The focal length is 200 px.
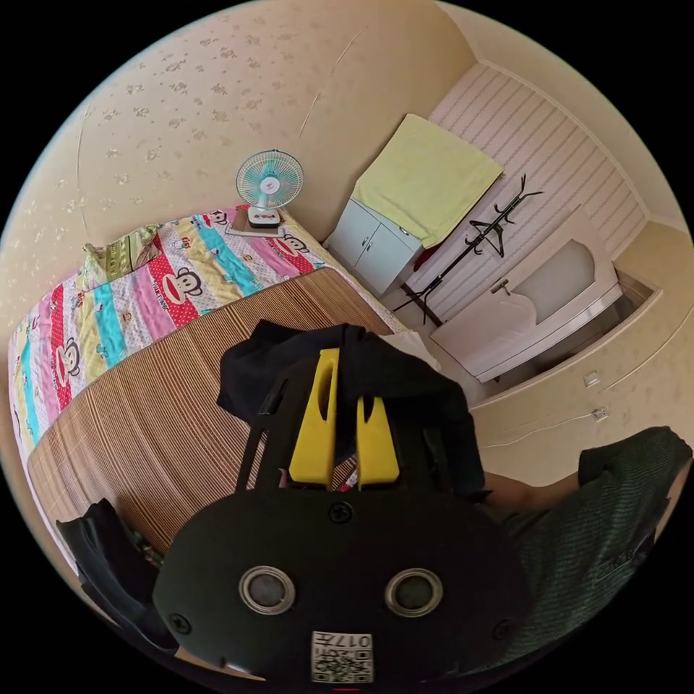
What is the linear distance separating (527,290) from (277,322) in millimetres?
2102

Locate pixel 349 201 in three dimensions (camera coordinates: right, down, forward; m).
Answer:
(-0.011, -1.493, 1.662)

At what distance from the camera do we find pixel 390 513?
0.05 meters

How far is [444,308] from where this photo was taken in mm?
2159

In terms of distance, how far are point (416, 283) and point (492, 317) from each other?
0.93m

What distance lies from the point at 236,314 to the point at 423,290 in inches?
81.92

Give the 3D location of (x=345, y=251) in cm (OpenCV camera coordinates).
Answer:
(-5.1, -109.4, 200.4)

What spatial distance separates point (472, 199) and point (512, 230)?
0.48 meters

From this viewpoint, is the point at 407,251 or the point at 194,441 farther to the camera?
the point at 407,251

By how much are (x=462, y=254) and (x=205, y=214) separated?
207.6 centimetres

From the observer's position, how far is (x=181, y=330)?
60.7 centimetres

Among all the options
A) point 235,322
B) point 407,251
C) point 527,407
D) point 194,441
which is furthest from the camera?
point 407,251

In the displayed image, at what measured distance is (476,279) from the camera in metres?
1.73

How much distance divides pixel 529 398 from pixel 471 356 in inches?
45.83

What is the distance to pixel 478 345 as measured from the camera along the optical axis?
6.912ft

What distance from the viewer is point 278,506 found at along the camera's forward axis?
0.05 meters

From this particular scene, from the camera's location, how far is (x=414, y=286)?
88.60 inches

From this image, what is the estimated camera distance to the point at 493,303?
169.3 cm

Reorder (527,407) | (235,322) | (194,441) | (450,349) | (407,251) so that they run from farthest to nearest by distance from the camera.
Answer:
(450,349), (407,251), (527,407), (235,322), (194,441)

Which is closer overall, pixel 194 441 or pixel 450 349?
pixel 194 441

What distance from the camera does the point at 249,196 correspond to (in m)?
0.84

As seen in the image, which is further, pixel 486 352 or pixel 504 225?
pixel 486 352

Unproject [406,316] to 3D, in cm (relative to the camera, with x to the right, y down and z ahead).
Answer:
(65.5, -44.4, 230.5)
